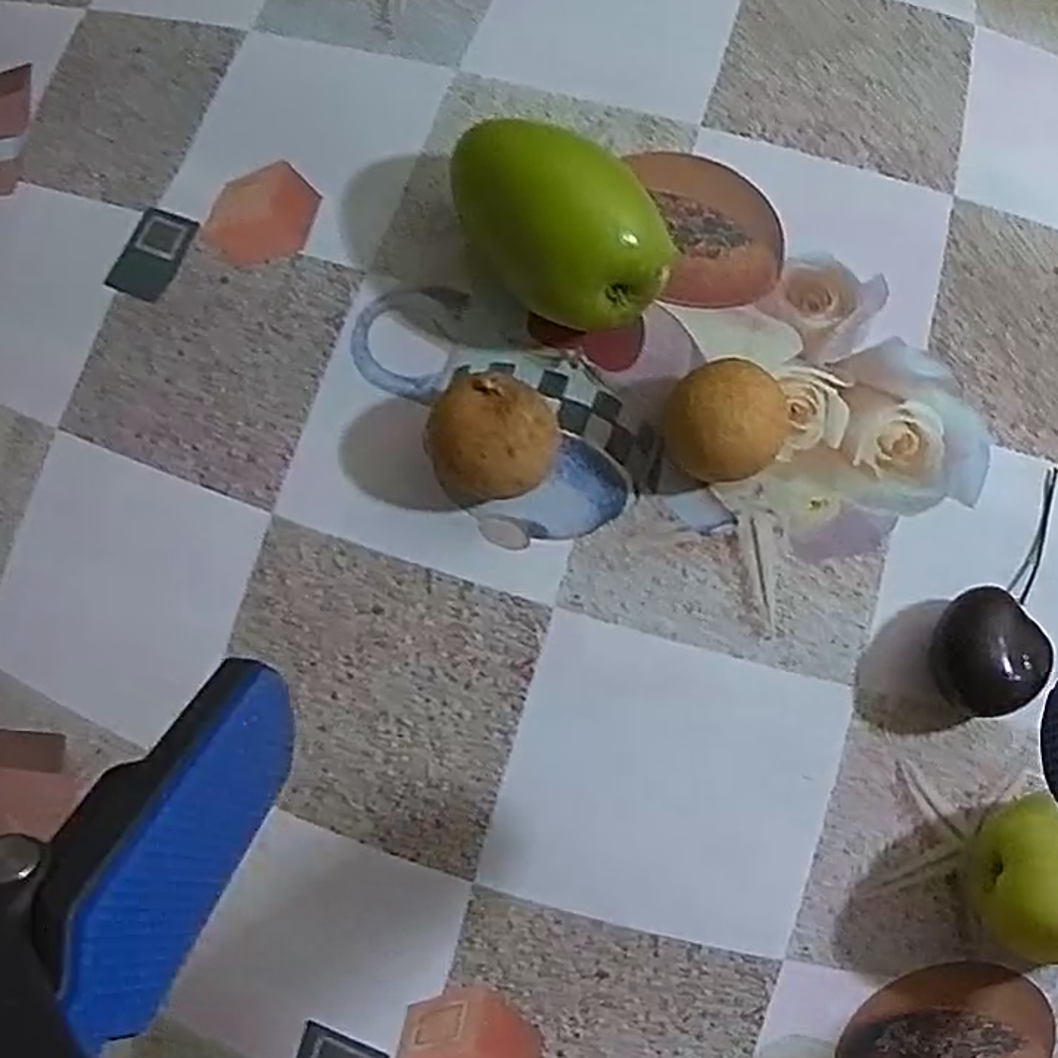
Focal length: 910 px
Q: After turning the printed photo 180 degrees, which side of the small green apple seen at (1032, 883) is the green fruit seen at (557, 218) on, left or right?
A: Right
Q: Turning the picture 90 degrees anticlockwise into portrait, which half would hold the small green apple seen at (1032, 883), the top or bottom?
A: Top
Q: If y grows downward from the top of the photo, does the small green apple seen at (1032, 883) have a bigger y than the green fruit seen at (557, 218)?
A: Yes
